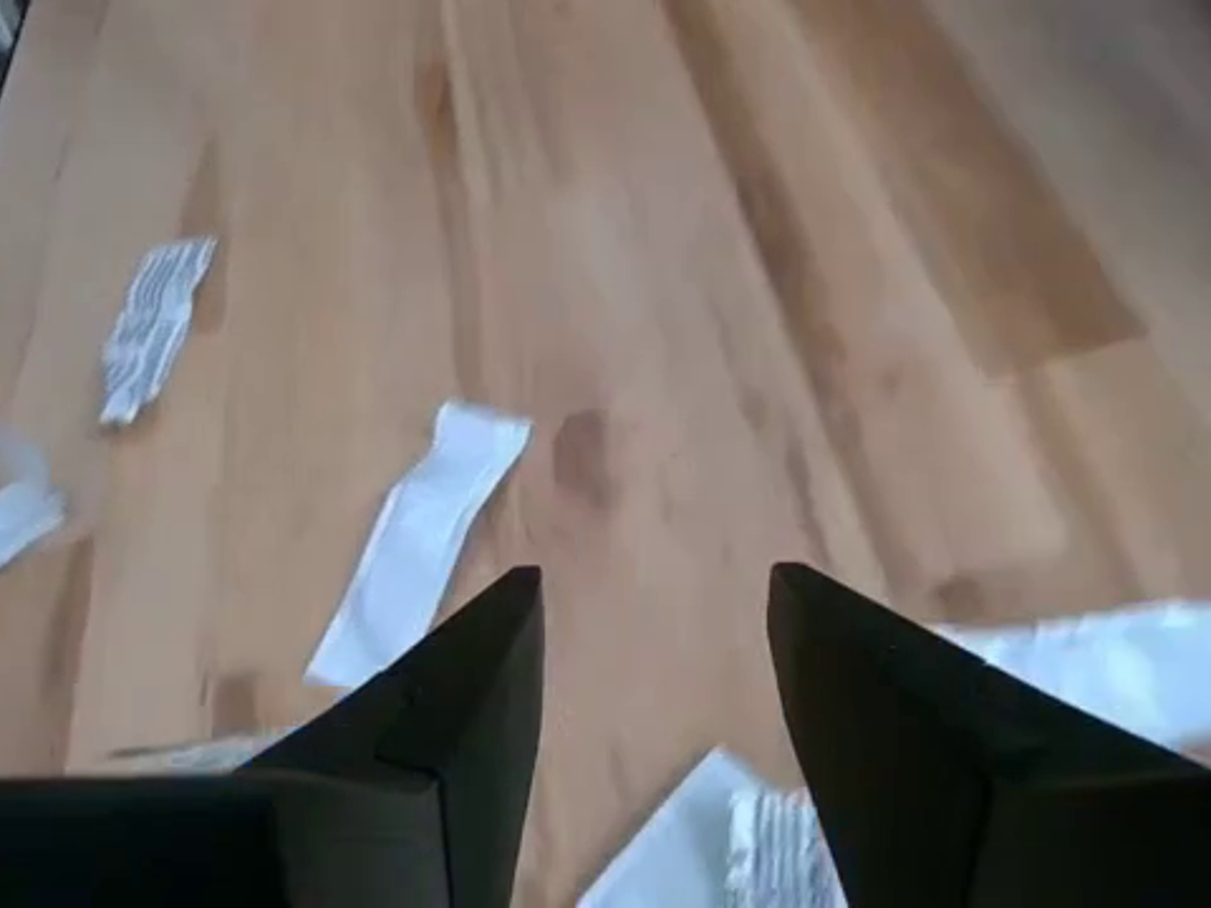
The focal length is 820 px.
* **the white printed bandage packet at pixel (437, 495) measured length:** 8.8 centimeters.
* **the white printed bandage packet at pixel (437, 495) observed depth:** 23.3 centimeters.
